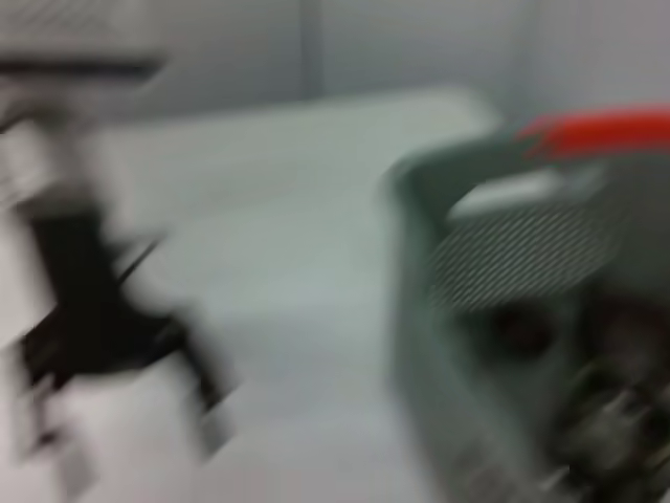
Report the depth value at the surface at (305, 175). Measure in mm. Close to 682 mm.
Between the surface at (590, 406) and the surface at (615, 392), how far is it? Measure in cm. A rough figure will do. About 2 cm, straight-line.
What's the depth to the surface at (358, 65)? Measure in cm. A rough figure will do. Close to 82 cm.
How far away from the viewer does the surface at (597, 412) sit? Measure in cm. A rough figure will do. 46 cm, roughly.
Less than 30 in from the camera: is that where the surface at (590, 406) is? Yes
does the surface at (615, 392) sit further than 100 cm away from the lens No
